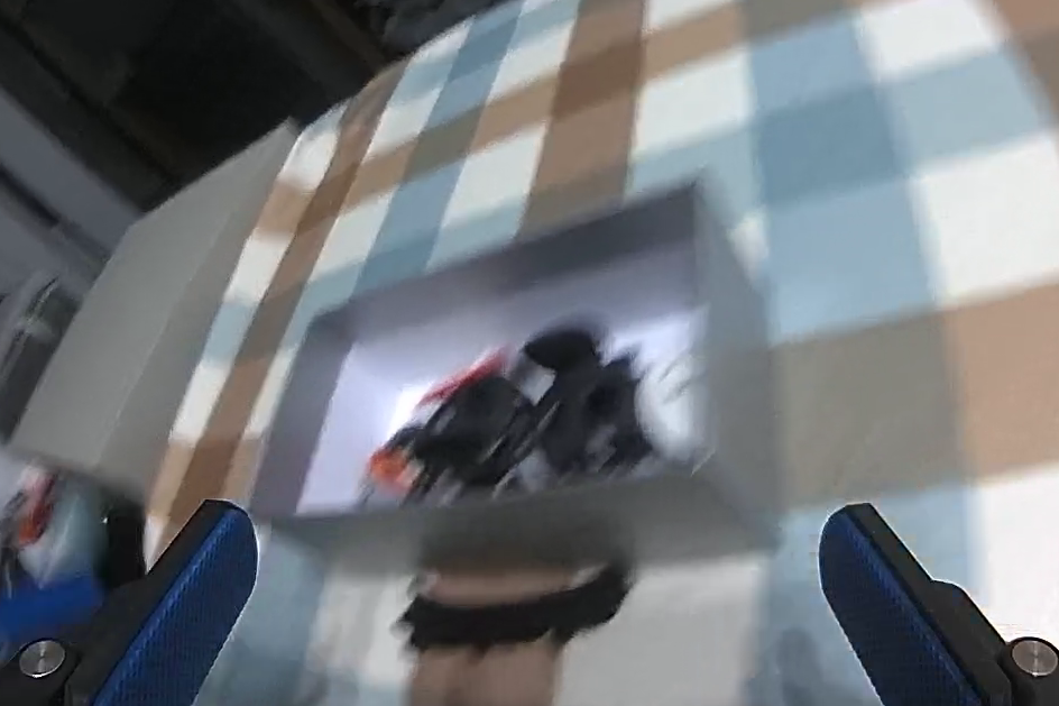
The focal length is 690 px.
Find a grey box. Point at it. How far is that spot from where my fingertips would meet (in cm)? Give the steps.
Where the fingertips would meet: pixel (548, 499), depth ~ 12.9 cm
Grey box: pixel (655, 271), depth ~ 23.8 cm
Forward = object depth - fingertip depth = 23.8 - 12.9 = 10.9 cm
Right of the fingertips ~ 3.8 cm
Down from the fingertips ~ -5.0 cm
Straight-line distance = sqrt(forward**2 + right**2 + down**2) = sqrt(10.9**2 + 3.8**2 + (-5.0)**2) = 12.6 cm
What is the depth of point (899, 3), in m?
0.292
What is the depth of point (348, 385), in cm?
30.0
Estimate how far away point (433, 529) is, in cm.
20.0
